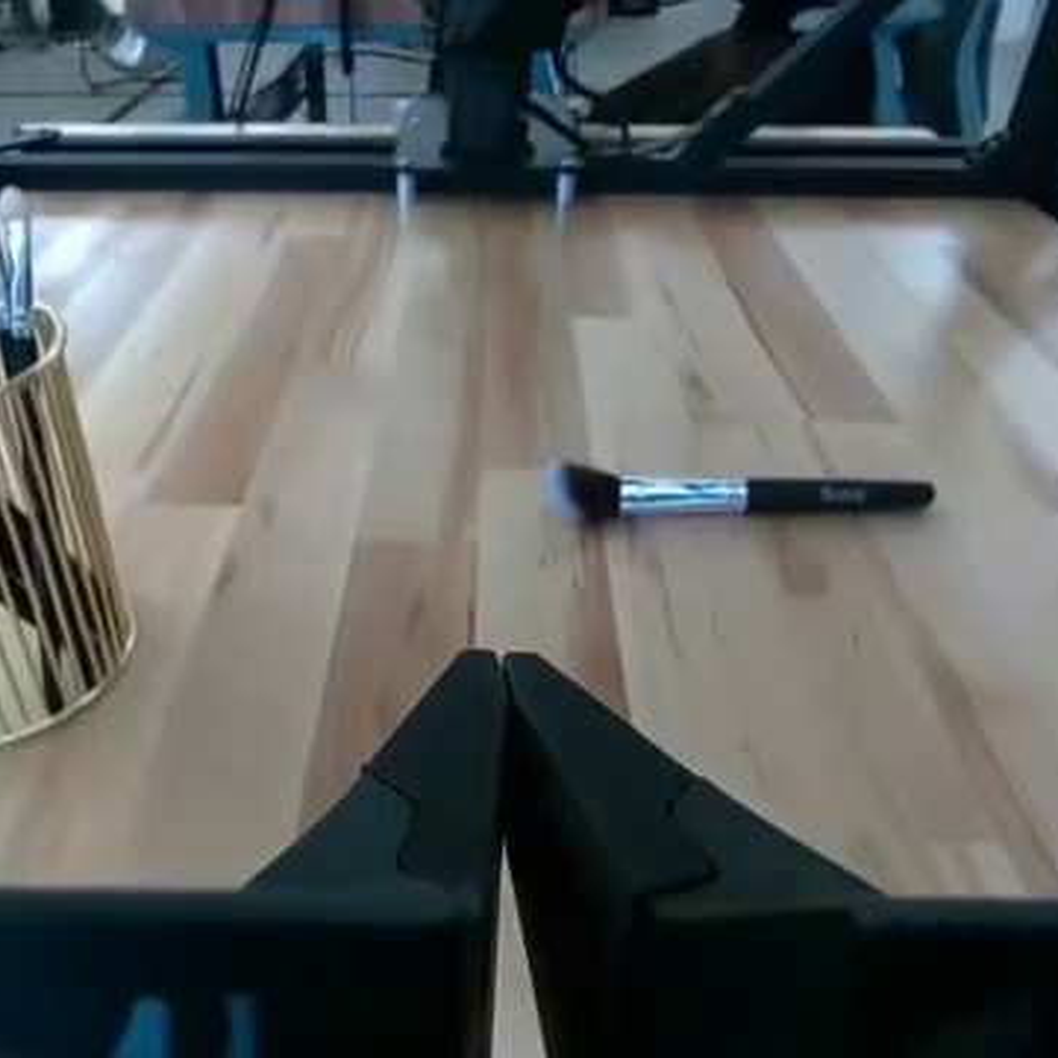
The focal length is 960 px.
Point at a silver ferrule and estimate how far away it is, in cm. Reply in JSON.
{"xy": [650, 495], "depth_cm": 34.0}
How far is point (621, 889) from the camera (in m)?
0.065
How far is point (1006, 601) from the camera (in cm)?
30.5
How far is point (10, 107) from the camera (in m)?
3.434
